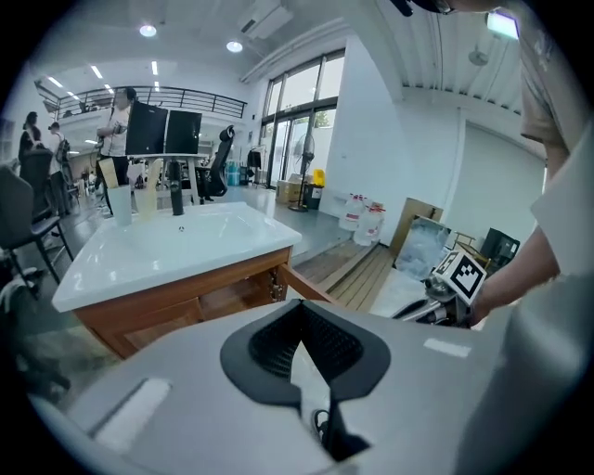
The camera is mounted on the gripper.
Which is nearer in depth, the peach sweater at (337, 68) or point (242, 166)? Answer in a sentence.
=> I'd need a view that shows the peach sweater, and this one doesn't.
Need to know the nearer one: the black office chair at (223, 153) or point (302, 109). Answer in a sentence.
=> The black office chair at (223, 153) is closest.
